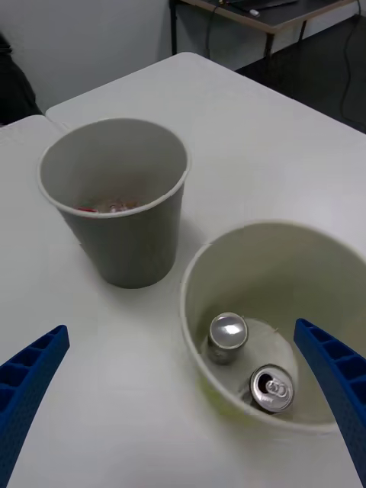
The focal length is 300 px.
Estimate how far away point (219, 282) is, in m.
0.391
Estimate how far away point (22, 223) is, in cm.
62.4
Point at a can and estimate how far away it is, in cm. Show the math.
Position in the image: (225, 338)
Endpoints: (210, 329), (241, 348)
Span in pixels = √((241 - 210)² + (348 - 329)²) = 36 px
Physical span ≈ 4.5 cm
Depth = focal length · physical span / span in pixels = 300 · 4.5 / 36 = 37.5 cm
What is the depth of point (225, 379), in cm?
43.7
